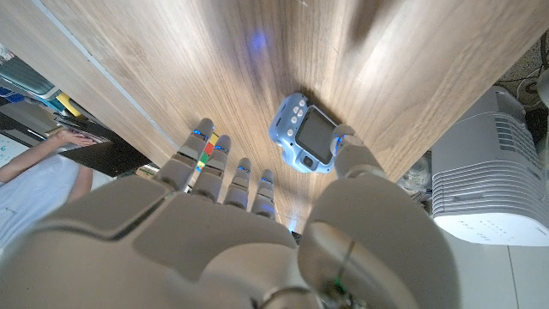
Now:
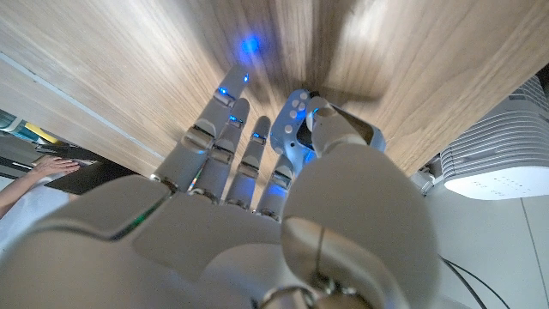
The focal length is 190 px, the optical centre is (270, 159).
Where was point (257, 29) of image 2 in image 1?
[272, 52]
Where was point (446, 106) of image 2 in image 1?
[406, 131]
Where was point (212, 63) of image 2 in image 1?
[236, 70]
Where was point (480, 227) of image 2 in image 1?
[468, 271]
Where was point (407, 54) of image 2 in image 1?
[374, 87]
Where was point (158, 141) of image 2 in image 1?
[175, 127]
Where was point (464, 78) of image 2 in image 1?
[415, 111]
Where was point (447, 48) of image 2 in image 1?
[401, 87]
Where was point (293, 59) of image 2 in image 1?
[296, 77]
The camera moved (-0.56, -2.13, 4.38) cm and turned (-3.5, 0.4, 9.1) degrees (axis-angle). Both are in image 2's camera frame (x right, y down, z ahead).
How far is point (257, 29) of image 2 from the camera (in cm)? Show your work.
Match in image 1: (272, 52)
Lens distortion: small, but non-square pixels can throw off triangulation
Depth by eye ≈ 12.2 cm
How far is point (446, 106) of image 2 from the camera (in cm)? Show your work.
Match in image 1: (406, 131)
Lens distortion: small
With the camera's turn undone = (406, 131) rotated by (3.5, -0.4, -9.1) degrees = (399, 98)
Disparity in x = 399 − 446 = -47 px
Pixels from centre = 399 − 270 = 129 px
Depth = (focal length × move right − pixels from centre × move ahead) / disparity = (190 × (-0.56) − 129 × 4.38) / (-47) = (-106.4 − 565.02) / (-47) = -671.42 / (-47) = 14.3 cm
